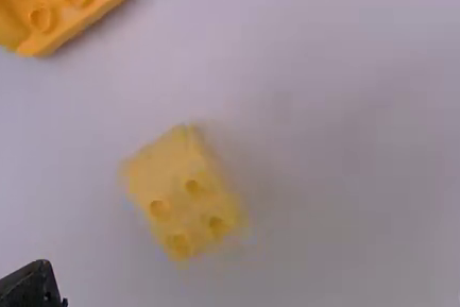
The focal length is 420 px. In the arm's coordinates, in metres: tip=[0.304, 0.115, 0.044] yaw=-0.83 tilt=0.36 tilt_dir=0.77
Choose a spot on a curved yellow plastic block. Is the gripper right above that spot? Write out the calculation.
Curved yellow plastic block: at (173, 177)
Where the gripper would land: (263, 192)
Error right in the picture ≈ -0.034 m
Error up in the picture ≈ 0.011 m
Picture right, in the arm's axes = (cos(yaw), sin(yaw)) = (cos(-0.83), sin(-0.83)) = (0.675, -0.738)
Picture up, in the arm's axes = (-sin(yaw), cos(yaw)) = (0.738, 0.675)
Move = error right · picture right + error up · picture up = -0.034 · (0.675, -0.738) + 0.011 · (0.738, 0.675) = (-0.015, 0.033) m
Goal = tip + move = (0.304, 0.115) + (-0.015, 0.033) = (0.289, 0.148) m
Distance to move = √((-0.015)² + 0.033²) = 0.036 m
Lined up (within 0.02 m)? 0.036 ≥ 0.02, so no
